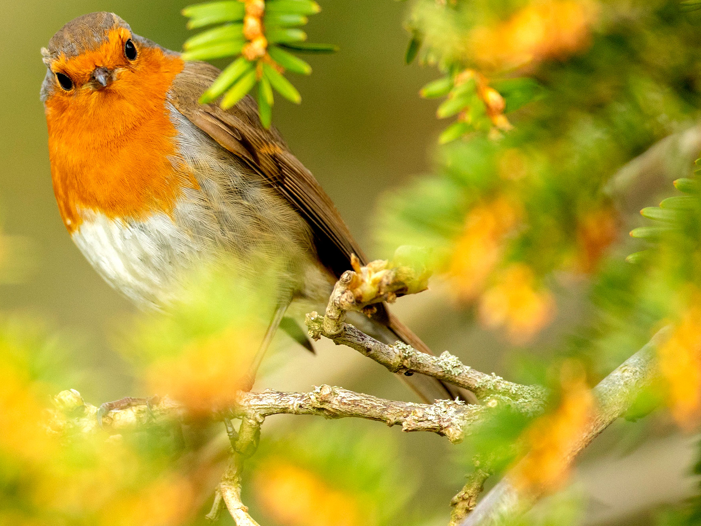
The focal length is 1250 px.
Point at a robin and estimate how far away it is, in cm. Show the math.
Position in the image: (187, 180)
Endpoints: (43, 60), (467, 395)
Size in pixels = √((467 - 43)² + (395 - 60)²) = 540 px
Physical size ≈ 12.7 cm
Depth = focal length × physical size / size in pixels = 1250 × 12.7 / 540 = 29.4 cm
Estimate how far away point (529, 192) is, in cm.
19.5
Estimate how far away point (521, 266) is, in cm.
19.5
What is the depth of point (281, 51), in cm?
20.4
